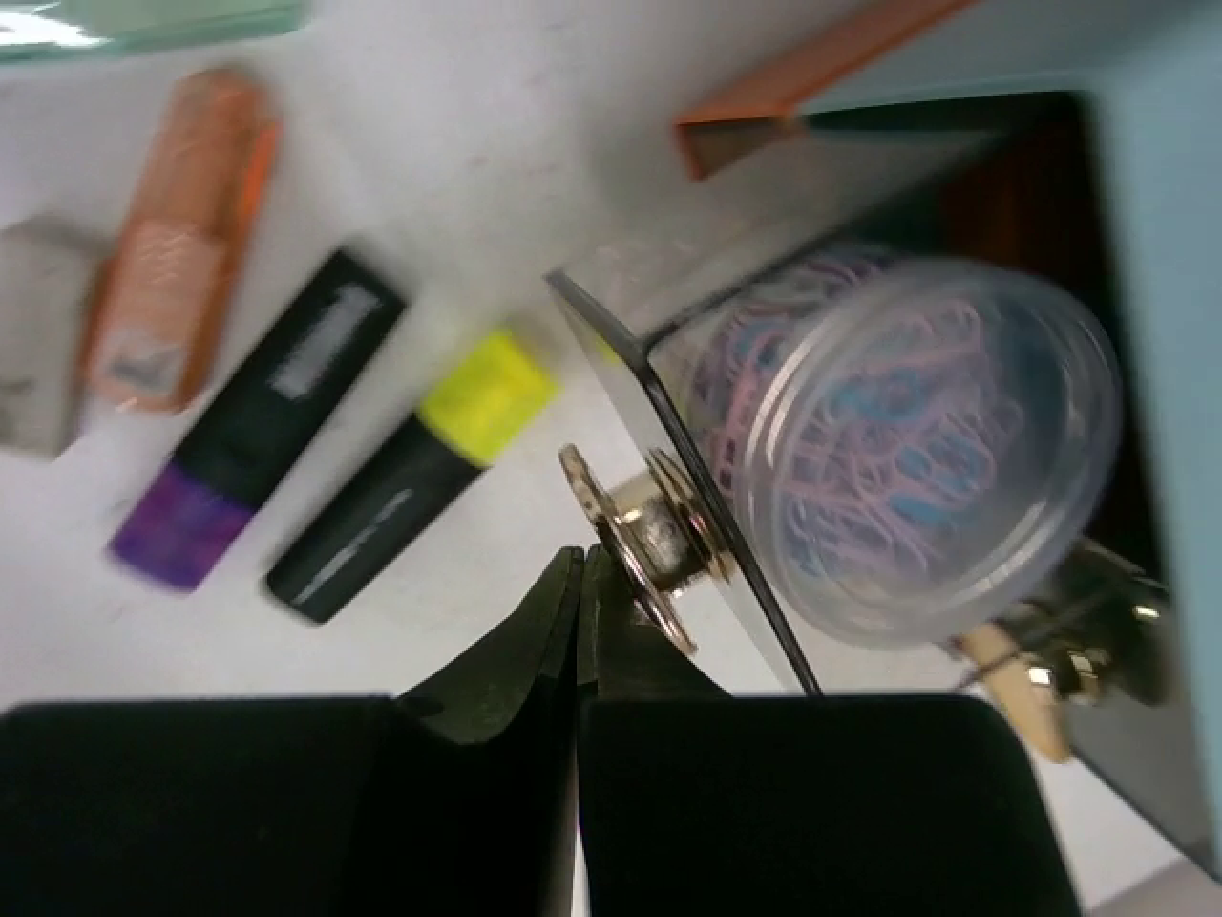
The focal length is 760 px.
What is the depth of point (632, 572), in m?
0.12
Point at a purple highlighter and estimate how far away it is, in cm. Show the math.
Location: (239, 449)
Edges: (145, 575), (373, 276)
Size in pixels = sqrt((373 - 145)^2 + (575 - 276)^2) = 376 px
True size ≈ 10.3 cm
Depth = focal length * true size / size in pixels = 760 * 10.3 / 376 = 20.8 cm
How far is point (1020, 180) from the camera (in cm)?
9.5
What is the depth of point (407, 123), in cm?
19.3
